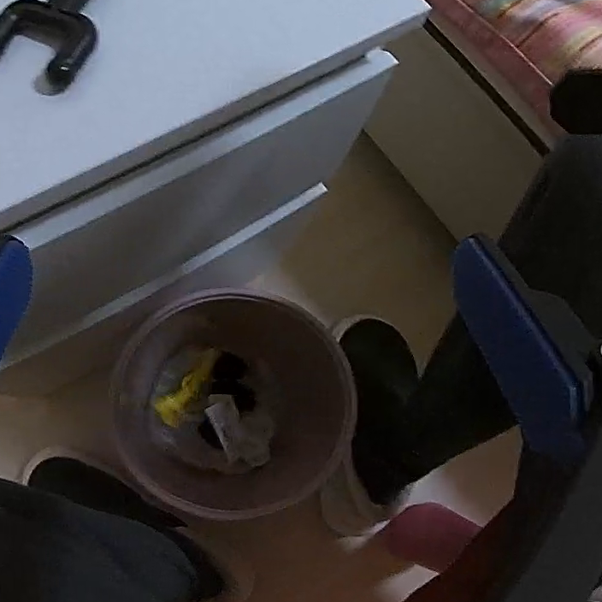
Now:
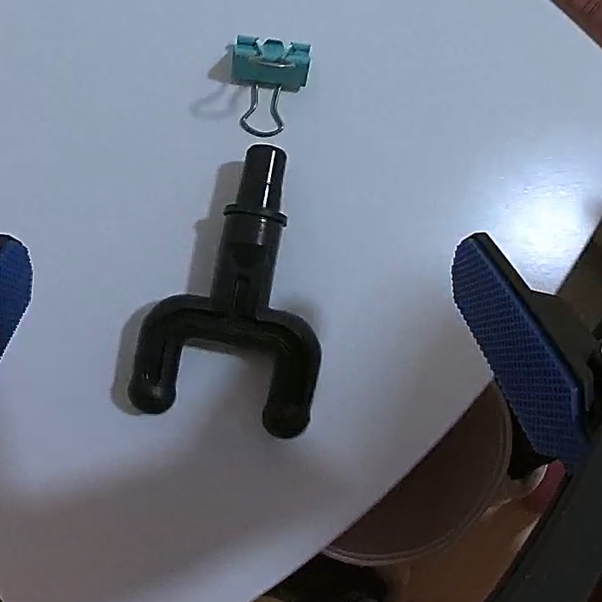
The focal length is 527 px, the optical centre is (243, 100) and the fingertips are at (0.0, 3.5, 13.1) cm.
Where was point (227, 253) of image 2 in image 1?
out of view
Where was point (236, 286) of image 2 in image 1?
out of view
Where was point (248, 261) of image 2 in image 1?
out of view
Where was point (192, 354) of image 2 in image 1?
[22, 41]
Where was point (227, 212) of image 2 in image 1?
out of view
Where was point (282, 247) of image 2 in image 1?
out of view
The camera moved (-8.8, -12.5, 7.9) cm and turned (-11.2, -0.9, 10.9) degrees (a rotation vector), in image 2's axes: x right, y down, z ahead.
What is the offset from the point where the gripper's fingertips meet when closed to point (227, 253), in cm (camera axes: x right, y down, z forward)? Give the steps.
In image 1: out of view, so can't triangulate
Estimated depth: about 14.0 cm
Right of the camera = (x - centre x) * depth / focal length = (227 - 243) * 14.0 / 527 = -0.4 cm
Down from the camera = (y - centre y) * depth / focal length = (253 - 100) * 14.0 / 527 = 4.1 cm
From the fingertips = (right, down, depth) - fingertips = (-0.4, 4.1, 14.0) - (0.0, 3.5, 13.1) = (-0.4, 0.6, 0.9) cm
Is that point where the fingertips would close? maybe
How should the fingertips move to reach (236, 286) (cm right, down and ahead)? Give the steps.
In image 1: out of view, so can't triangulate
Estimated depth: about 13.6 cm
Right of the camera: about -0.2 cm
Down from the camera: about 5.0 cm
From the fingertips = (right, down, depth) - fingertips = (-0.2, 5.0, 13.6) - (0.0, 3.5, 13.1) = (-0.2, 1.5, 0.5) cm
Is that point where the fingertips would close? maybe
